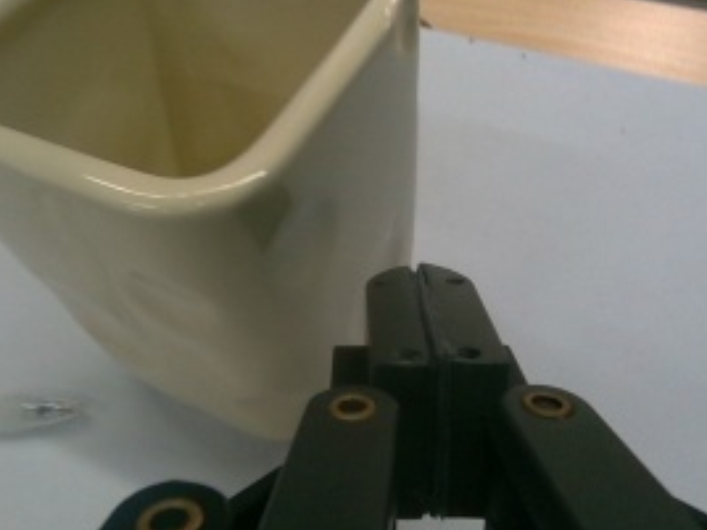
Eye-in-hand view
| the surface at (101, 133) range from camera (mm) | 150 |
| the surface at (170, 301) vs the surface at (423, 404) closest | surface at (423, 404) |
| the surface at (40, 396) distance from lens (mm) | 183 |
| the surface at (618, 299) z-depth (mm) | 191 |
